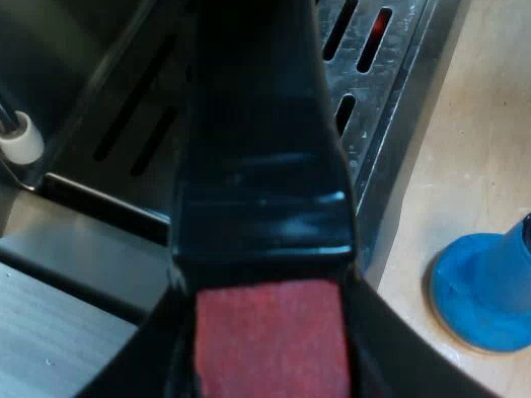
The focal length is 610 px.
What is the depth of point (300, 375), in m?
0.07
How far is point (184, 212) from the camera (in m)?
0.08
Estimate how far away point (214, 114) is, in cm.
9.0
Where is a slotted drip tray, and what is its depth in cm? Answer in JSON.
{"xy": [390, 23], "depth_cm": 26.5}
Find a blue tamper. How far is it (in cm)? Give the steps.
Location: (497, 292)
Endpoints: (488, 233), (528, 346)
Apparent size = √((528 − 488)² + (346 − 233)²) = 120 px
Physical size ≈ 4.8 cm
Distance = focal length × physical size ÷ apparent size = 610 × 4.8 ÷ 120 = 24.4 cm
